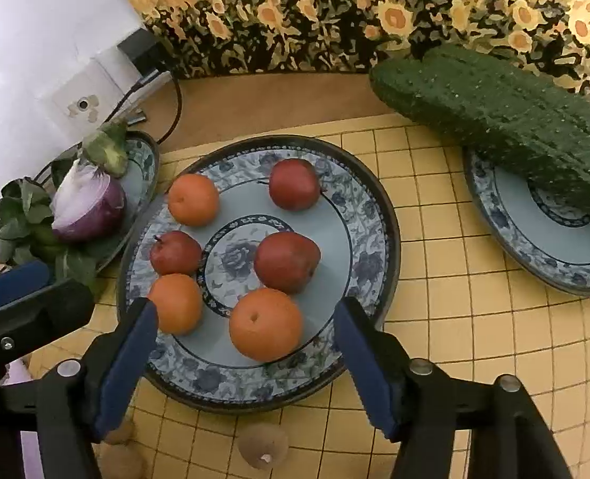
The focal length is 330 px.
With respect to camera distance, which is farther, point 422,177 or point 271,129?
point 271,129

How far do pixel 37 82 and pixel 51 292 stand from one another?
0.339 metres

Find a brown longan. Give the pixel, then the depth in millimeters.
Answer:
[263, 444], 126 millimeters

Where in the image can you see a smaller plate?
(514,233)

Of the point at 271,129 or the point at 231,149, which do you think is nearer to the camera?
the point at 231,149

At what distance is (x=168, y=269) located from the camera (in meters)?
0.180

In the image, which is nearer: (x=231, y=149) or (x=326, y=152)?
(x=326, y=152)

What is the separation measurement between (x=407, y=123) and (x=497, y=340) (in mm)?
156

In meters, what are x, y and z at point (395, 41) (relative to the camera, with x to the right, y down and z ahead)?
(0.086, -0.154, 0.219)

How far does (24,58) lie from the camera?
232 mm

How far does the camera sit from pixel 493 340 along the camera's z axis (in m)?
0.137

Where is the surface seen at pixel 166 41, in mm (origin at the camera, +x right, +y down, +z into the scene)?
(-141, -228, 304)

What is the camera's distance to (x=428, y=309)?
15.7 centimetres

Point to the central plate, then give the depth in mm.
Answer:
[375,206], 175 mm

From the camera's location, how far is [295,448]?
5.49 inches

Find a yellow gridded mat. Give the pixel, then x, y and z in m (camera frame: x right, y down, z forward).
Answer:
(495, 349), at (0.102, 0.056, 0.135)

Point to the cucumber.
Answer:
[530, 137]

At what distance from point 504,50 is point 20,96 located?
19.27 inches

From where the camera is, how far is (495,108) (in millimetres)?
140

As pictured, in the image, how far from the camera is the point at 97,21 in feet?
0.857

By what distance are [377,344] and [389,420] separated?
2.5 cm

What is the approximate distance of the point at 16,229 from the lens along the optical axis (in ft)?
0.588
